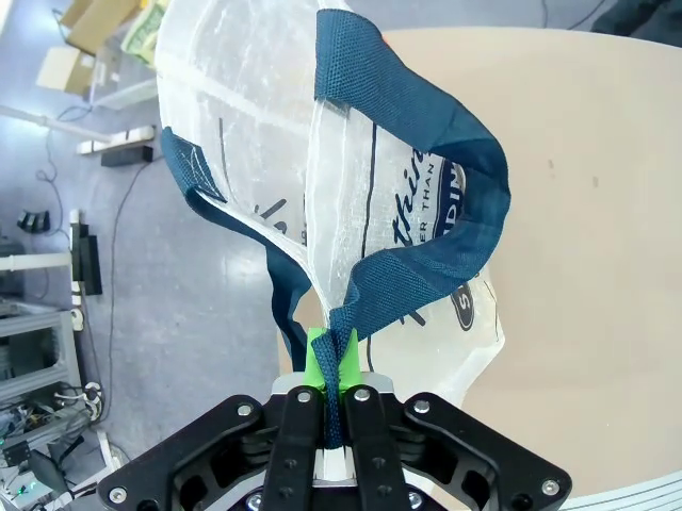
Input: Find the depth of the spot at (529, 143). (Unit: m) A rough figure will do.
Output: 0.4
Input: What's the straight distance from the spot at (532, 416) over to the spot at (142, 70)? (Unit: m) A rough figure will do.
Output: 1.7
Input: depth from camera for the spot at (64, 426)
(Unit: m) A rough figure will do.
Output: 1.4
